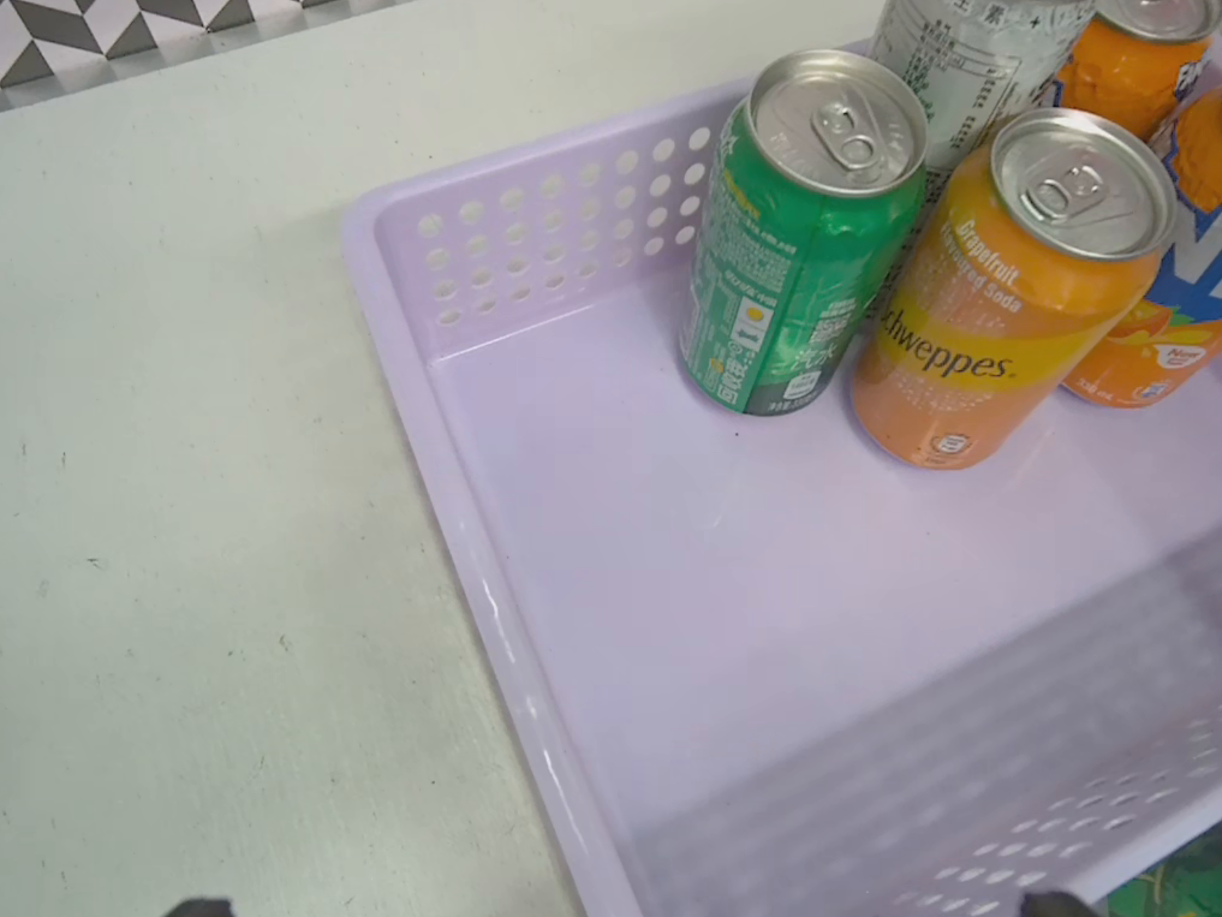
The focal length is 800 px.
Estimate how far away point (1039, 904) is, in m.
0.088
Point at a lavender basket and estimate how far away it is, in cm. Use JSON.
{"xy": [881, 694], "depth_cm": 28.9}
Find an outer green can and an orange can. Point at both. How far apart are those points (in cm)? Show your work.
Outer green can: at (817, 192), depth ≈ 23.5 cm
Orange can: at (1033, 258), depth ≈ 23.2 cm
Offset across the image ≈ 6.3 cm
Depth offset = 23.5 - 23.2 = 0.3 cm
Straight-line distance = √(offset across the image² + depth offset²) = √(6.3² + 0.3²) = 6.3 cm
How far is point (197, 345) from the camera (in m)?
0.337
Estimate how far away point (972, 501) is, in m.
0.323
